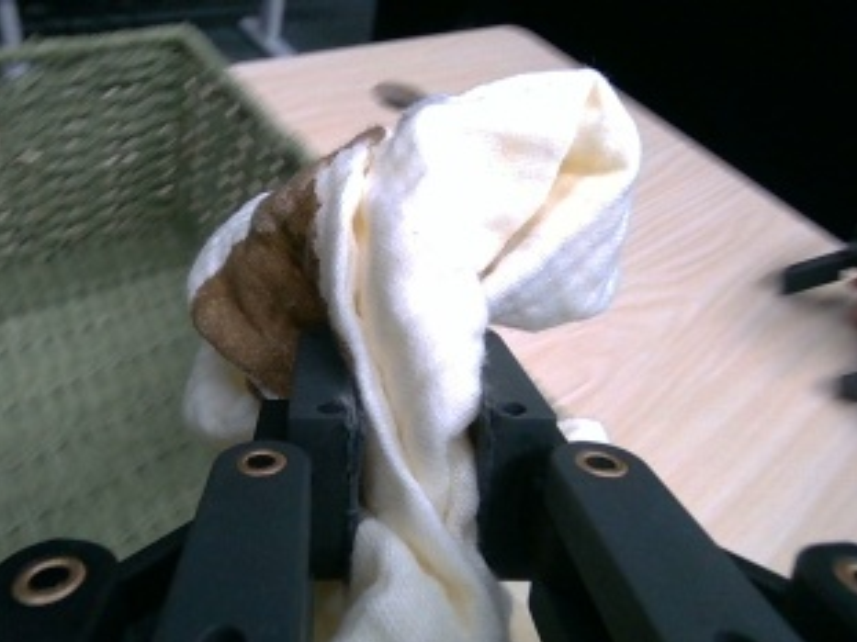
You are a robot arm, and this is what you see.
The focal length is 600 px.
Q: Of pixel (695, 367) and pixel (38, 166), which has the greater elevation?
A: The one that's higher is pixel (38, 166).
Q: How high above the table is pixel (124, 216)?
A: Relative to the table, the height of pixel (124, 216) is 19 mm.
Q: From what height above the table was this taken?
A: The lens's height over the table is 253 mm.
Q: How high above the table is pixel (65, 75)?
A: Measured up from the table, pixel (65, 75) is at 102 mm.
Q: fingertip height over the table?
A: The tool tip's height over the table is 165 mm.
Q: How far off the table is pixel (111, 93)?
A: Measured up from the table, pixel (111, 93) is at 91 mm.
